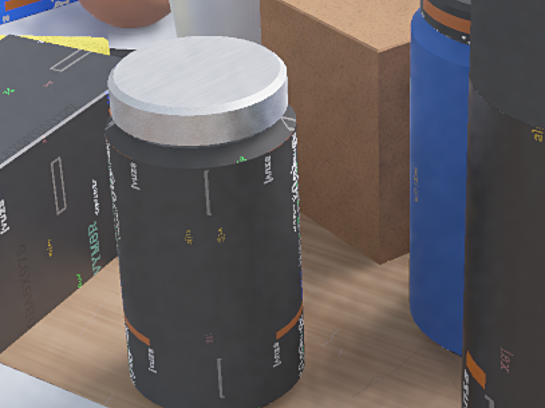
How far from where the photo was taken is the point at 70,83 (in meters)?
0.68

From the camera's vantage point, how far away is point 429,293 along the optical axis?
62.2cm

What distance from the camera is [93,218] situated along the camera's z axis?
67.9 cm

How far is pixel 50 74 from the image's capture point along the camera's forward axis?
2.248 feet

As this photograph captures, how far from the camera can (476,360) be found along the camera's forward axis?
51.5cm

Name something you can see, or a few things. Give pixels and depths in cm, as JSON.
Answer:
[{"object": "jar", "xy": [206, 224], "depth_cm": 55.4}]

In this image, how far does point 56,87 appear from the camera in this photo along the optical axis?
67.4cm

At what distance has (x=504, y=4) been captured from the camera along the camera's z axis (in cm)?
44.8

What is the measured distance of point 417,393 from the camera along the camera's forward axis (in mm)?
610

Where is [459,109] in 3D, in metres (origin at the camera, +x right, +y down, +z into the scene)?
(0.064, -0.033, 0.572)
